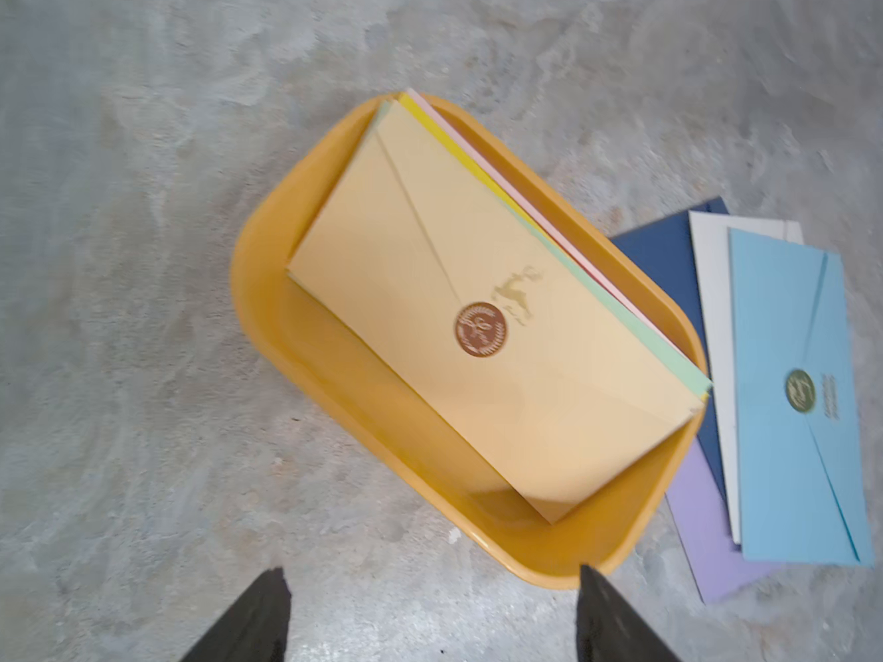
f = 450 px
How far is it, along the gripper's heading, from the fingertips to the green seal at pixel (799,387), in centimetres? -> approx. 21.7 cm
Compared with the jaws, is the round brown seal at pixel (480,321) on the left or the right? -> right
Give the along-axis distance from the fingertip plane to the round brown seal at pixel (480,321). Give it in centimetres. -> approx. 16.1 cm
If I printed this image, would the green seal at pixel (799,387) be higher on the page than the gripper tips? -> yes
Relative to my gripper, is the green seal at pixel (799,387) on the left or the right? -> right
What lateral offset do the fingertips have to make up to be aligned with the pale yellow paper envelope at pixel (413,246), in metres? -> 0.012 m to the left
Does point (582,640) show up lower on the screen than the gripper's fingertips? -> yes
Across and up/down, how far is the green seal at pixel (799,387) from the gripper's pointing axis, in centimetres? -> 27.3 cm to the right / 9.8 cm down
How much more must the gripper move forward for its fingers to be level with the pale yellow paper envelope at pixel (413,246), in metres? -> approx. 0.175 m
